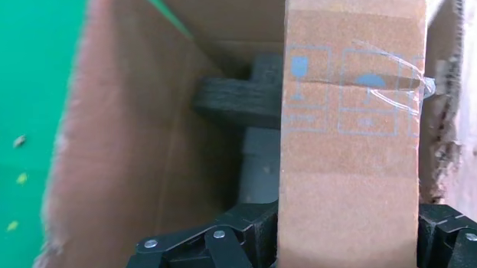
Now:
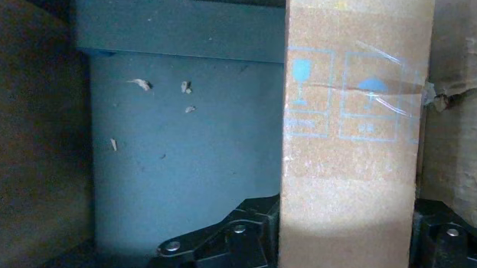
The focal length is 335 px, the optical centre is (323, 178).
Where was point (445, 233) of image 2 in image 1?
on the gripper
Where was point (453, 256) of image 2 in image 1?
on the gripper
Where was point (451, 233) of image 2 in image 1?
on the gripper
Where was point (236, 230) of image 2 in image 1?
on the gripper
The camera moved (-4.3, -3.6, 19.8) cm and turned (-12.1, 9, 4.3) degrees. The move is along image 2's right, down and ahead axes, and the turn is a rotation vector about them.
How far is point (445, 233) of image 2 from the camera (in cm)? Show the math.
Same point in image 1: it moves with the camera, so can't triangulate
Depth ≈ 11.4 cm
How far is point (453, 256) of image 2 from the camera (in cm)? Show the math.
Same point in image 1: it moves with the camera, so can't triangulate
Depth ≈ 10.1 cm
